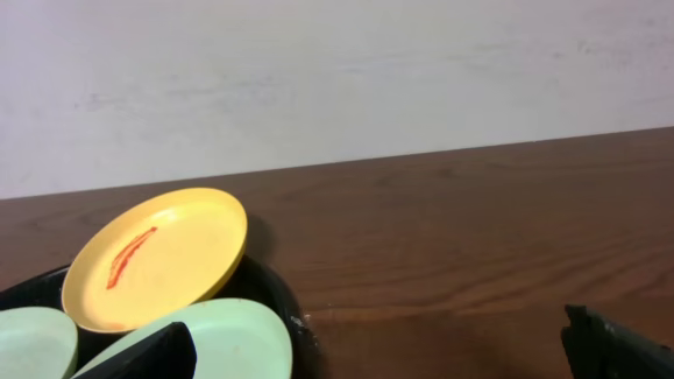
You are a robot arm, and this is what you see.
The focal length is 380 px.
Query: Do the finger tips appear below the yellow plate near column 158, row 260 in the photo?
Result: Yes.
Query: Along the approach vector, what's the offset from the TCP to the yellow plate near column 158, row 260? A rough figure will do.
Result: Around 26 centimetres.
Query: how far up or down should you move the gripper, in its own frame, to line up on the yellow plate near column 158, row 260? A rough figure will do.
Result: 14 centimetres down.
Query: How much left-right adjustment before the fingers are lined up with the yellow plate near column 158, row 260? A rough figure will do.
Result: 22 centimetres to the left.
